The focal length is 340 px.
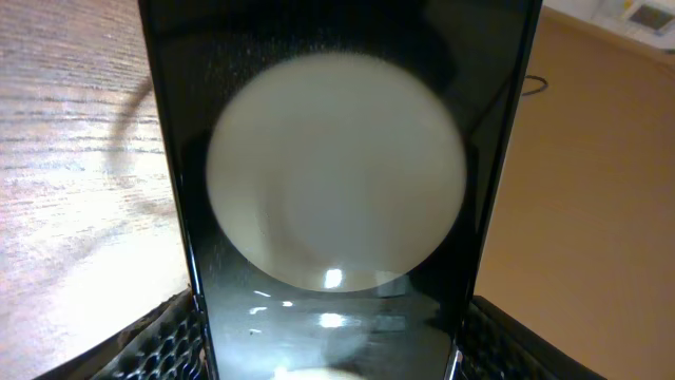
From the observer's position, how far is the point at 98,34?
0.405 ft

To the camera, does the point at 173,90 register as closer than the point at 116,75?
Yes

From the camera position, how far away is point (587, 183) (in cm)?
76.7

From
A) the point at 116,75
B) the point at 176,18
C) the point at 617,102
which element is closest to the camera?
the point at 176,18

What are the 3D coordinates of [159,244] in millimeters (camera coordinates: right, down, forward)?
(-115, 35, 220)

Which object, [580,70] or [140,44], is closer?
[140,44]

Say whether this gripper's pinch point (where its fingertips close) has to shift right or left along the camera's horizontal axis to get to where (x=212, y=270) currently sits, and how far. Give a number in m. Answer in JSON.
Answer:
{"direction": "left", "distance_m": 0.031}

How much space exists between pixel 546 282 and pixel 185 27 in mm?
950

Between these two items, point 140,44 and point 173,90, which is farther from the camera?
point 140,44

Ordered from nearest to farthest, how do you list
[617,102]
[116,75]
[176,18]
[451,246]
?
[176,18] < [451,246] < [116,75] < [617,102]

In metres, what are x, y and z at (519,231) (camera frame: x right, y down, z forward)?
(0.443, 0.100, 0.833)

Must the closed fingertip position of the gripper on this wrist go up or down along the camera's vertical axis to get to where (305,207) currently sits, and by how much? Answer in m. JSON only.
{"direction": "up", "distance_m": 0.030}

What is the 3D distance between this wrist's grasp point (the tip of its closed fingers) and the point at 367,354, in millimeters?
17

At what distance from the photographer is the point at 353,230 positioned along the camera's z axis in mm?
81

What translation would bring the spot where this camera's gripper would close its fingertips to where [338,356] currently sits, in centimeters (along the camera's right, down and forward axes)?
(0.1, 1.4, 0.3)

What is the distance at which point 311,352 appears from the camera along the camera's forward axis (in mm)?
98

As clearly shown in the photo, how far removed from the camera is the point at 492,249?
863mm

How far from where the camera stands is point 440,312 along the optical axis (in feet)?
0.31

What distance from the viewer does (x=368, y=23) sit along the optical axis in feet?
0.21

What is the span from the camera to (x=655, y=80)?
2.338 ft

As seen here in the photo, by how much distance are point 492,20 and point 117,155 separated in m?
0.16

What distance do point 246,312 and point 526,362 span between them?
0.07 meters

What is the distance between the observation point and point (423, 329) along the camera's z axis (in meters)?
0.10

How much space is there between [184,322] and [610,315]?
3.194ft

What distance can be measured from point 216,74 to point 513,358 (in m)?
0.08

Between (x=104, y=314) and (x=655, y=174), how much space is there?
0.97 meters

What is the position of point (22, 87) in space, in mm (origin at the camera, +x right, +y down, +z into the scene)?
(-106, -35, 114)
